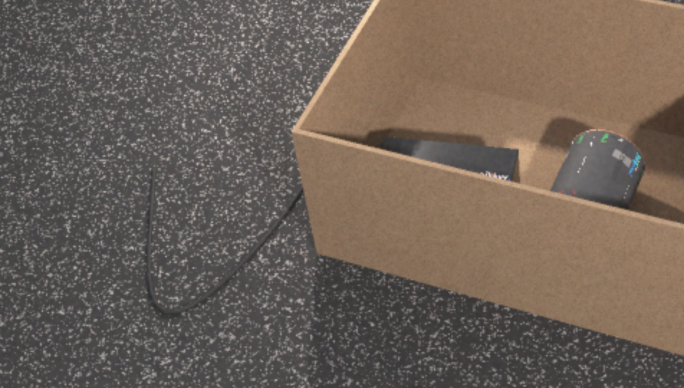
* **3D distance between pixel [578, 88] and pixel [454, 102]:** 0.13 meters
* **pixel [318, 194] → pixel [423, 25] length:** 0.26 meters
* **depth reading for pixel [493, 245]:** 1.25 meters
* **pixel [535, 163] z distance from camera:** 1.42 meters
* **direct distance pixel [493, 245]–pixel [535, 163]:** 0.20 meters
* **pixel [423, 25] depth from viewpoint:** 1.46 meters
